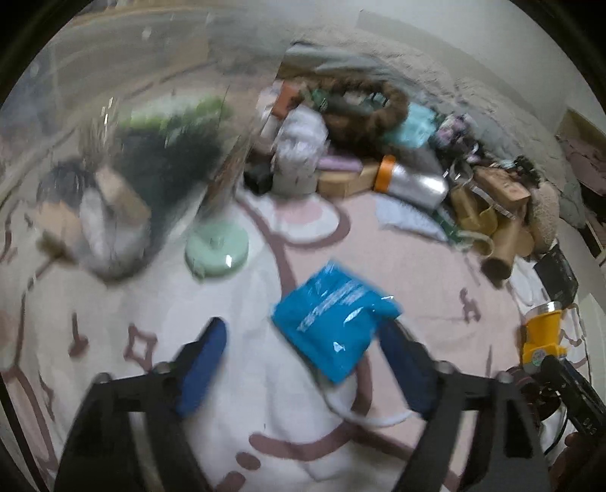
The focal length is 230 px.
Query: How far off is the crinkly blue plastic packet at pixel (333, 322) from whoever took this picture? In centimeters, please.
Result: 12.6
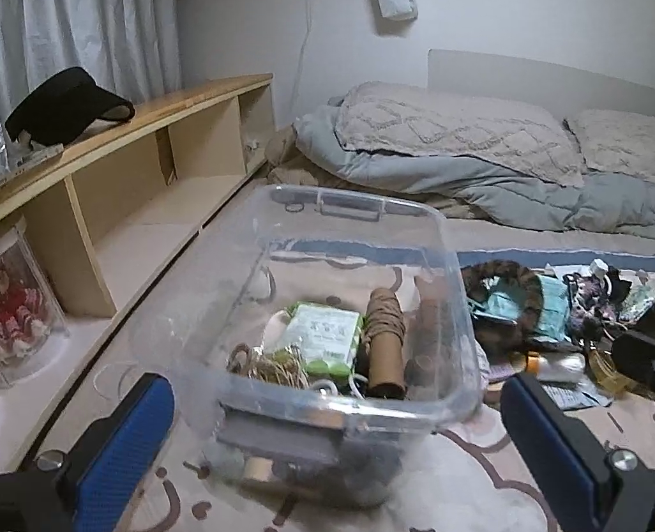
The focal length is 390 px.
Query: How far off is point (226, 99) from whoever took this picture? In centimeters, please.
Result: 104.1
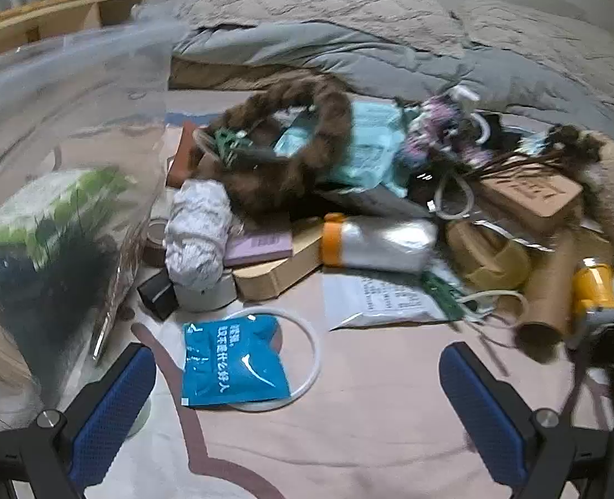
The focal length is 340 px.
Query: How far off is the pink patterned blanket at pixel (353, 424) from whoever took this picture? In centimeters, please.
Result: 17.5
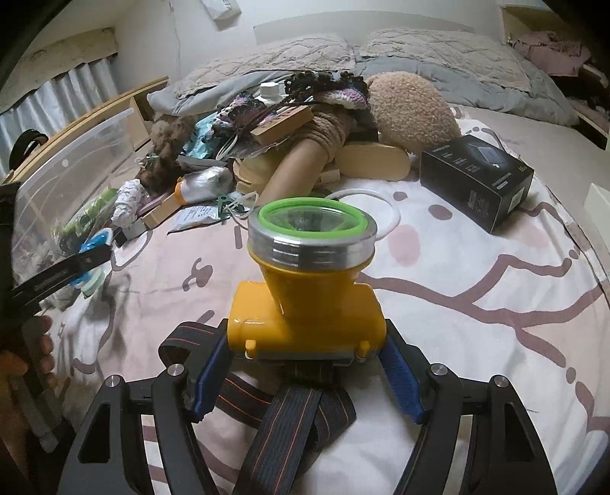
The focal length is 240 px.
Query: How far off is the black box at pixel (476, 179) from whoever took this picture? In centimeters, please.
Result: 15.6
